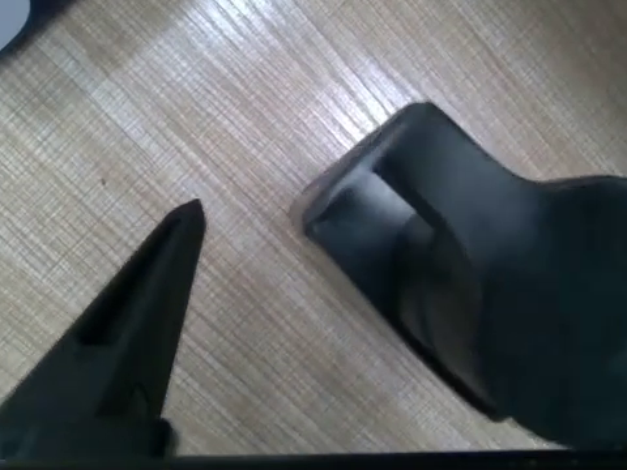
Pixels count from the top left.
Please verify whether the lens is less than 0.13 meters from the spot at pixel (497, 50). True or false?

False.

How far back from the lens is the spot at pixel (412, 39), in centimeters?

16.9 centimeters.

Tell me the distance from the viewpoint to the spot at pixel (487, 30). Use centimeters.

17.3 centimeters.

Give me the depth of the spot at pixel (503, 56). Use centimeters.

17.4 centimeters.

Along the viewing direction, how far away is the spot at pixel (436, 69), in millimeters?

171 millimeters.

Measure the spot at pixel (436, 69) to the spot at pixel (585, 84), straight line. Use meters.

0.069 meters.

